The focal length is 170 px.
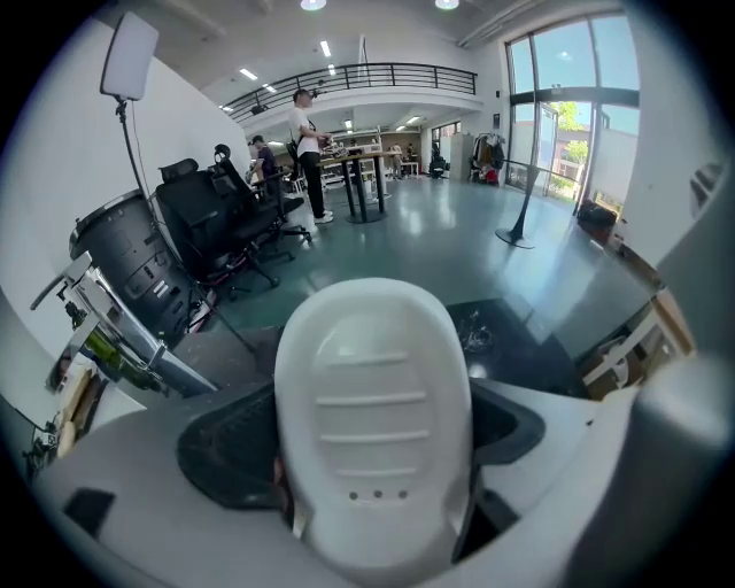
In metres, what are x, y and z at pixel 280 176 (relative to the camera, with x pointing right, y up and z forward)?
(-0.805, 1.080, 1.284)

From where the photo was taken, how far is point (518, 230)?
4.739 feet

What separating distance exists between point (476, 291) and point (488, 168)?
222.29 inches

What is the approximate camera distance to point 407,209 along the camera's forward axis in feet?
7.897

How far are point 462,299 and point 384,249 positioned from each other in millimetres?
814

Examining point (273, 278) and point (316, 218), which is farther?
point (316, 218)

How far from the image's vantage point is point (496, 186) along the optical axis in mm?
4269

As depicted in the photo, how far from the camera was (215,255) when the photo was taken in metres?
1.039

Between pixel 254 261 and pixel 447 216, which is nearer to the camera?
pixel 254 261

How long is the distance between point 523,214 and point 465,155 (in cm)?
525.7

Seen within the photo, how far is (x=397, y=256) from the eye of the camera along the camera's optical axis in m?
1.406

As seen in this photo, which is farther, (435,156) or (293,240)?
(435,156)

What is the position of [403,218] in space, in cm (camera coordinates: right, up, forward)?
(43.6, 99.0, 210.4)

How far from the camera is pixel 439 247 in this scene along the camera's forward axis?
1.474m

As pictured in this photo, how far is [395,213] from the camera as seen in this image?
2319 millimetres

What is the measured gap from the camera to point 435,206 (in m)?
2.484

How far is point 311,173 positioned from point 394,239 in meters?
1.338
